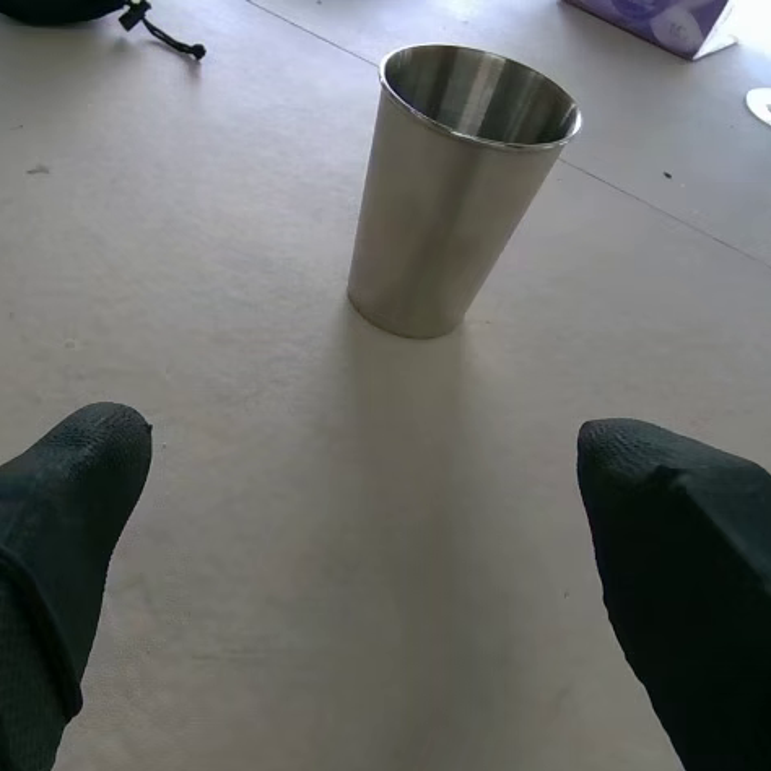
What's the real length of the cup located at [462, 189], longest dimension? Approximately 91 millimetres.
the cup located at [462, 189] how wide Approximately 51 millimetres.
